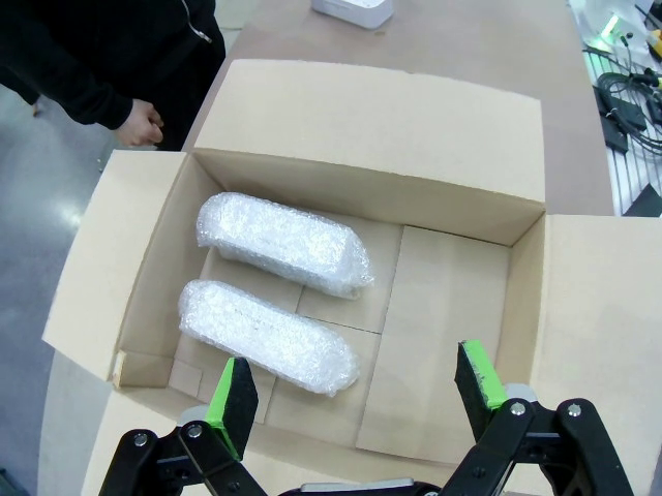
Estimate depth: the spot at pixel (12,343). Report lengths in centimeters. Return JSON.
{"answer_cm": 140.4}
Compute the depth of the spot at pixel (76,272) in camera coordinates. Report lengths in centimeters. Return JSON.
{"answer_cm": 33.2}
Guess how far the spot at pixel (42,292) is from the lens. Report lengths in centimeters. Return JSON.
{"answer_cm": 147.0}
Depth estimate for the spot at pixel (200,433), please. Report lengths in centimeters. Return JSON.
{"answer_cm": 8.8}
